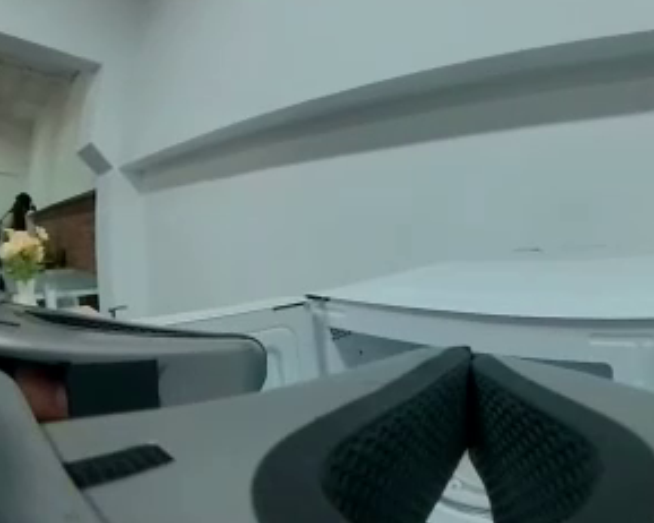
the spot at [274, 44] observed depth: 45.2 in
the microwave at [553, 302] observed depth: 8.3 in
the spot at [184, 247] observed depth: 75.0 in
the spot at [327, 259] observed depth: 49.2 in
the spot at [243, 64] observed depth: 50.0 in
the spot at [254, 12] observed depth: 48.4 in
